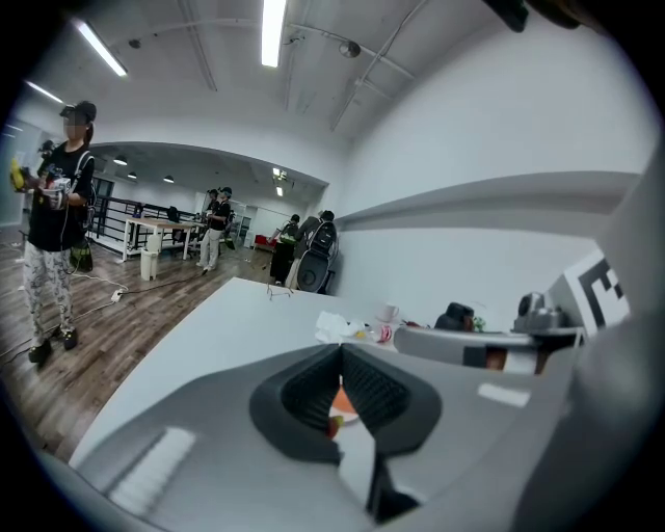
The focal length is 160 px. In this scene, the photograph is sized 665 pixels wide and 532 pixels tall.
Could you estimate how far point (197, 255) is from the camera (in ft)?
9.499

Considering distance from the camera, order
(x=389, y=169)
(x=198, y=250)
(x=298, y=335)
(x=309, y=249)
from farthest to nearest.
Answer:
(x=198, y=250)
(x=309, y=249)
(x=389, y=169)
(x=298, y=335)

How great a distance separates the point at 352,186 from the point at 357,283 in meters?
1.219

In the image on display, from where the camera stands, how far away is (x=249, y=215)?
13.003ft

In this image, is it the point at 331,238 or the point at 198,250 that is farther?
the point at 198,250

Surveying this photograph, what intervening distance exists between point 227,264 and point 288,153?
2535mm

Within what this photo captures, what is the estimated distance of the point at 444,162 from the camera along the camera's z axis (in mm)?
625

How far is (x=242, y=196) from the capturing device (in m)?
3.741

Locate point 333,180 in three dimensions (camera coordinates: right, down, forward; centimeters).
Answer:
(-4.0, -139.6, 235.4)

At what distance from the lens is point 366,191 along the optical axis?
143.8 centimetres

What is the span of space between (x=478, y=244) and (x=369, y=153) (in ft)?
5.295

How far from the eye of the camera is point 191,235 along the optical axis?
278.7 centimetres

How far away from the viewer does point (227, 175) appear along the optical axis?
349.7 centimetres

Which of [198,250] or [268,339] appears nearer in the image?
[268,339]

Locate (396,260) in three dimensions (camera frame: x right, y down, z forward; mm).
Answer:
(435, -43, 1077)

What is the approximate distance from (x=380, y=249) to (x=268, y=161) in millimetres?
2129

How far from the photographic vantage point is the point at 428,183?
718 millimetres
